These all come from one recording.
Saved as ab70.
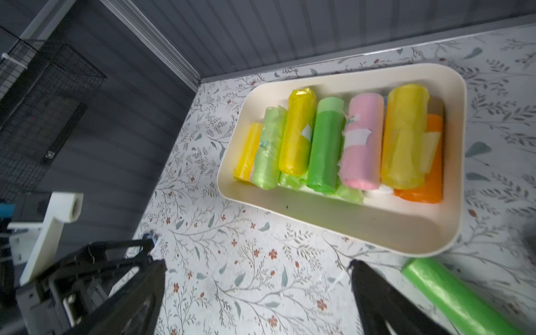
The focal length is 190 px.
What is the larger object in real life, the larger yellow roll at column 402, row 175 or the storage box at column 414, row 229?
storage box
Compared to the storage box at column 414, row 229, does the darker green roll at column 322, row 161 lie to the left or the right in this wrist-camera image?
left
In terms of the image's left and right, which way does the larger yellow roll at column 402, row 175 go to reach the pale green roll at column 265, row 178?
left
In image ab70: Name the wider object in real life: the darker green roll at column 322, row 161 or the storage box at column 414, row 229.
storage box
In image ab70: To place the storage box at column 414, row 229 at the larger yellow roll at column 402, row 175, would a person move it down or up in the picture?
up
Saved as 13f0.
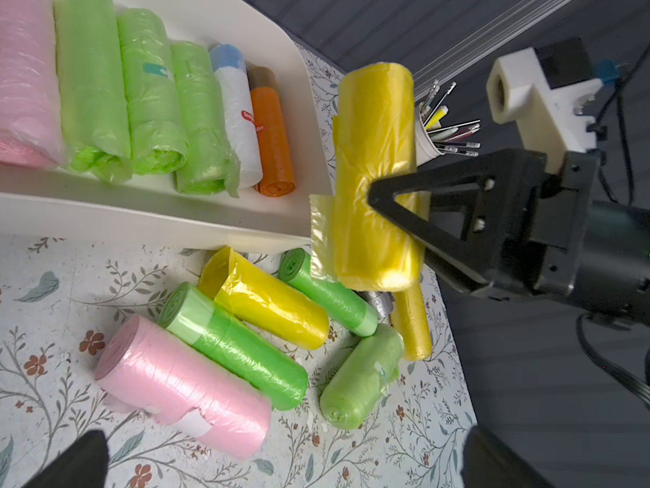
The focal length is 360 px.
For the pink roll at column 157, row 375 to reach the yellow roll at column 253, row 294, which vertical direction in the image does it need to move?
up
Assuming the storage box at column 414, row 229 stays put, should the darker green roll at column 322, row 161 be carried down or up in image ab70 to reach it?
down
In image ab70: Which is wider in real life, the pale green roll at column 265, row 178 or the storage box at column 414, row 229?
storage box
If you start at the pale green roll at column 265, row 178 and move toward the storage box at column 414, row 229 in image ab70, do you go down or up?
down
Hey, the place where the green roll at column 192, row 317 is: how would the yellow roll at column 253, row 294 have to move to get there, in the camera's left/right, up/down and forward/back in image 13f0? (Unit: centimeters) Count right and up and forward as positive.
[-4.3, -1.0, -4.3]
